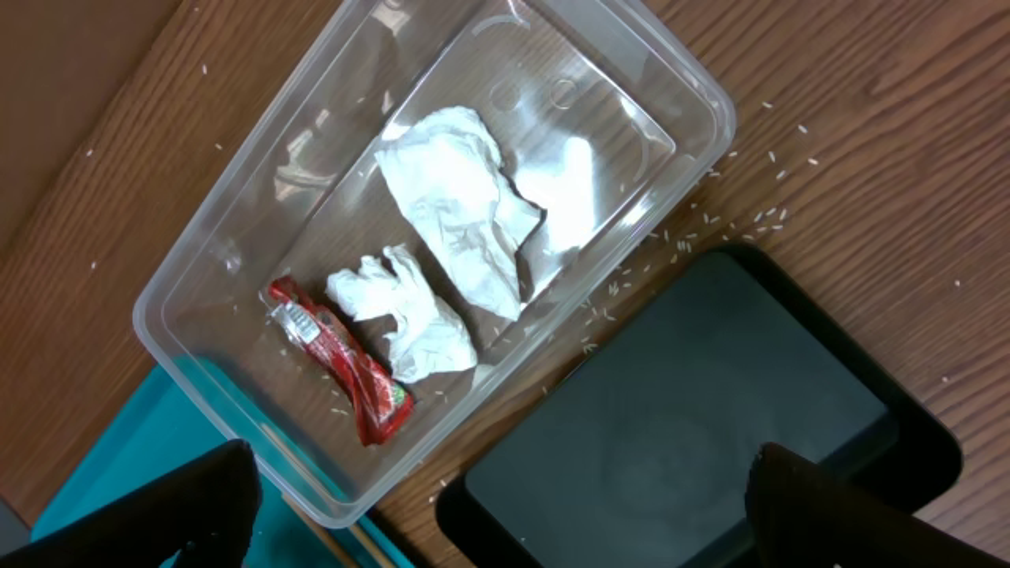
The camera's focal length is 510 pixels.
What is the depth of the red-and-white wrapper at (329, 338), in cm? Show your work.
Physical size ≈ 13.7 cm
Edge pixels: (285, 276), (396, 432)
Size in pixels = √((396 − 285)² + (432 − 276)²) = 191 px
Depth = focal length × physical size ÷ size in pixels = 510 × 13.7 ÷ 191 = 36.6 cm
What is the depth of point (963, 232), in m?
0.293
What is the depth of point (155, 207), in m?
0.412
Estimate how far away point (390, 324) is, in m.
0.372
